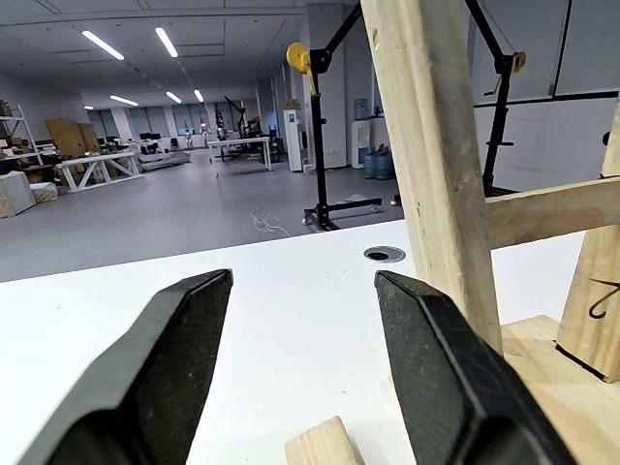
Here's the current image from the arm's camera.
From the lens, pixel (385,433) is about 18.6 cm away.
From the lens, pixel (581,301) is about 18.9 cm away.
From the lens, pixel (403,53) is about 11.1 cm away.
From the lens, pixel (581,427) is about 15.2 cm away.
From the lens, pixel (155,263) is about 45.6 cm away.
